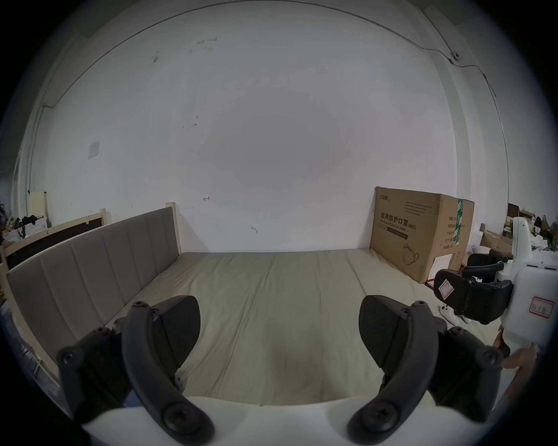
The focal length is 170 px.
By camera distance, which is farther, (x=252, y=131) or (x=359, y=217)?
(x=359, y=217)

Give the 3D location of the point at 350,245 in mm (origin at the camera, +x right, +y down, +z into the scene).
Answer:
(559, 174, 1225)

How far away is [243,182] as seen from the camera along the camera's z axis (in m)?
1.060

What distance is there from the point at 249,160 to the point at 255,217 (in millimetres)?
385

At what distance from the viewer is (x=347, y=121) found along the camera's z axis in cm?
99.5

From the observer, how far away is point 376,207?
45.06 inches

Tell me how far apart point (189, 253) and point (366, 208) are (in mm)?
1384

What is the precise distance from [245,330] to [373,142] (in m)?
1.415

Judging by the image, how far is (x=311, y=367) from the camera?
13.16 inches

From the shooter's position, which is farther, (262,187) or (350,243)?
(350,243)

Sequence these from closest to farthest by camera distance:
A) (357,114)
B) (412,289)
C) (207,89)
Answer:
1. (412,289)
2. (207,89)
3. (357,114)

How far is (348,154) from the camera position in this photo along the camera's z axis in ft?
3.473

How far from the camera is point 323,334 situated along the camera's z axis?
1.505ft

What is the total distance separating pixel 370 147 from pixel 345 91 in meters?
0.486

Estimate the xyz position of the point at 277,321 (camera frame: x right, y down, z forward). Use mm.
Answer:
(-8, 350, 525)

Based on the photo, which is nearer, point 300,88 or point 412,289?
point 412,289

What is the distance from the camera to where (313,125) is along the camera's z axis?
99.6cm

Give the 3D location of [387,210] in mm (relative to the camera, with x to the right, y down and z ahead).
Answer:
(770, -94, 1018)

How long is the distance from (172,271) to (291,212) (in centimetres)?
85.5

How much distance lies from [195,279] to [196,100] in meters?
1.211

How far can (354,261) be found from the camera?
999 millimetres

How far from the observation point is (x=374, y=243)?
117.5cm

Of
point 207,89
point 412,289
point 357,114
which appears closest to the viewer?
point 412,289
